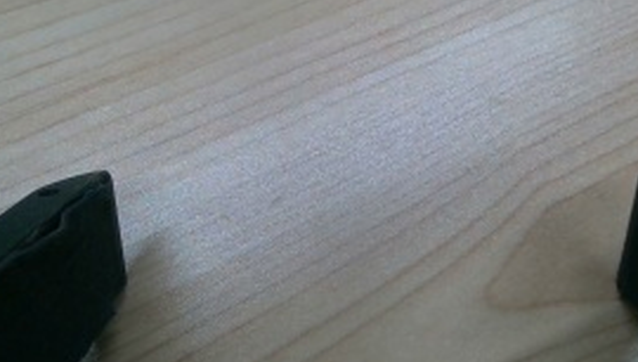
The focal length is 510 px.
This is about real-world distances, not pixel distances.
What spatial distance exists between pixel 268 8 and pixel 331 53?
0.02 meters

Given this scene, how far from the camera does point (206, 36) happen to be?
0.12 metres

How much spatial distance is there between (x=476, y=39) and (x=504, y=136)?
0.03 m

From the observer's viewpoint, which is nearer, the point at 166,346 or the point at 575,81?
the point at 166,346

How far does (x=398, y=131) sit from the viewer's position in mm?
111

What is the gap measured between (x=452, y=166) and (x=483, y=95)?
0.065ft

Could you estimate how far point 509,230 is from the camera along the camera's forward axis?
0.10 m

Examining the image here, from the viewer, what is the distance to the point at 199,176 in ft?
0.35

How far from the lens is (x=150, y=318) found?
95mm

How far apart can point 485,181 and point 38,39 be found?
0.353 ft

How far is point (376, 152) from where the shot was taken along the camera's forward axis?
0.11 meters

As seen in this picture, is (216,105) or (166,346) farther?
(216,105)

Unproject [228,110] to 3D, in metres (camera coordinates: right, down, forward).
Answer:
(-0.020, -0.016, 0.113)

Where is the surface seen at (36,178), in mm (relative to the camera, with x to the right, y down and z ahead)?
(-59, -1, 106)

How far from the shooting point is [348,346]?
0.306ft

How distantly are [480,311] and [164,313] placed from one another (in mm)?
58

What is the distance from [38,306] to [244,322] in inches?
1.51

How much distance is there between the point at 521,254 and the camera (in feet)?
0.33

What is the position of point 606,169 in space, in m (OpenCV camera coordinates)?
(0.060, -0.003, 0.107)

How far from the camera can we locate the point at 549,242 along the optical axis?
10.1cm
